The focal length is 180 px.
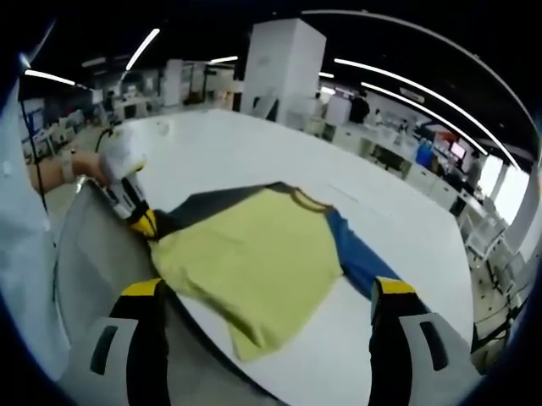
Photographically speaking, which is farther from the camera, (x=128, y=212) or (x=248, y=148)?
(x=248, y=148)

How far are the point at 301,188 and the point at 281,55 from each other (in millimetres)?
2877

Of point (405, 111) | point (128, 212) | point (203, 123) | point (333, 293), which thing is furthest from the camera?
point (405, 111)

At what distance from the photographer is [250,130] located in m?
1.07

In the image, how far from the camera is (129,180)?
0.24 metres

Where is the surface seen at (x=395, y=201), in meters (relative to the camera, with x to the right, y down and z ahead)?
(0.533, -0.007, 0.619)

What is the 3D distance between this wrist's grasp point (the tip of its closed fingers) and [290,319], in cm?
16.0

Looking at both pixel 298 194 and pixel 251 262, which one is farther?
pixel 298 194

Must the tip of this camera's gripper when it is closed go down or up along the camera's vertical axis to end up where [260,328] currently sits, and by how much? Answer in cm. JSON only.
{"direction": "down", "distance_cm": 11.7}

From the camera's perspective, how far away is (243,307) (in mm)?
229

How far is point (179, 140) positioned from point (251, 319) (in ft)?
2.81

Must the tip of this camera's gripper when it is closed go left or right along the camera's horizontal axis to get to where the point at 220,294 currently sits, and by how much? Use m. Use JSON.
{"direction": "left", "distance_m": 0.082}

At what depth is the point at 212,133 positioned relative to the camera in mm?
935

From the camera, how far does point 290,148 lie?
2.890 feet

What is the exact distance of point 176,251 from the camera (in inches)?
11.53

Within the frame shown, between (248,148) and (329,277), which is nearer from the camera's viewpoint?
(329,277)

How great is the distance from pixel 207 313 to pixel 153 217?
21.0cm

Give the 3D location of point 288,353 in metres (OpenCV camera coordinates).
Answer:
(0.029, 0.213, 0.187)

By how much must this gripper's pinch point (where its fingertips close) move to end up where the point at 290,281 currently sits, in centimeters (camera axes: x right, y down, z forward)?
(2.7, 8.0, 16.2)

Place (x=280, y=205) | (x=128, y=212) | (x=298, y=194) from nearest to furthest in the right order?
1. (x=128, y=212)
2. (x=280, y=205)
3. (x=298, y=194)

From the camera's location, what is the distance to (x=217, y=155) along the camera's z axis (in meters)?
0.68

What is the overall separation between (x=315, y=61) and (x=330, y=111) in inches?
52.47

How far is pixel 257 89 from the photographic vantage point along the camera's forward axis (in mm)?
2770

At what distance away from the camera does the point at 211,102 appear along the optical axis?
543.0 cm

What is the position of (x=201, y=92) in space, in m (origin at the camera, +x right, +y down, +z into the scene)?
(-2.314, -3.895, 5.130)

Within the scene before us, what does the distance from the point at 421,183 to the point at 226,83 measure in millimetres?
6477

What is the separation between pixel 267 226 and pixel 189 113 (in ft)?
5.14
